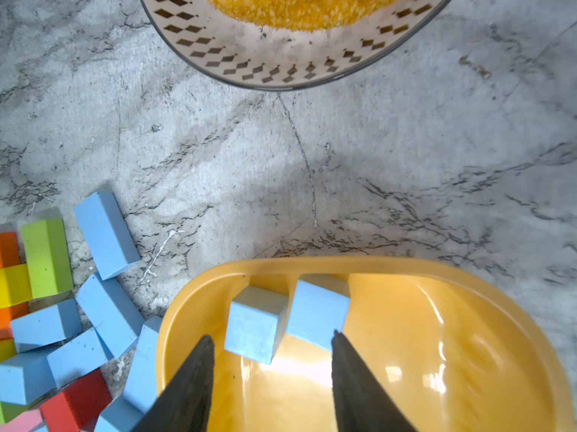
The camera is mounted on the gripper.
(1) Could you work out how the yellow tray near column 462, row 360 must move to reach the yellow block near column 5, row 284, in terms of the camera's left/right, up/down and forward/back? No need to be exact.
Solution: left by 324 mm, up by 19 mm, forward by 68 mm
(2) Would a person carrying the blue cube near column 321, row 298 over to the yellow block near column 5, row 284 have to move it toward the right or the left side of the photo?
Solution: left
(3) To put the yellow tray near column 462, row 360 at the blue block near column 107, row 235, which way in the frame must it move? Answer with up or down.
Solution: up
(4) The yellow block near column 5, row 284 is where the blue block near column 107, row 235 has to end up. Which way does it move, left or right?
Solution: left
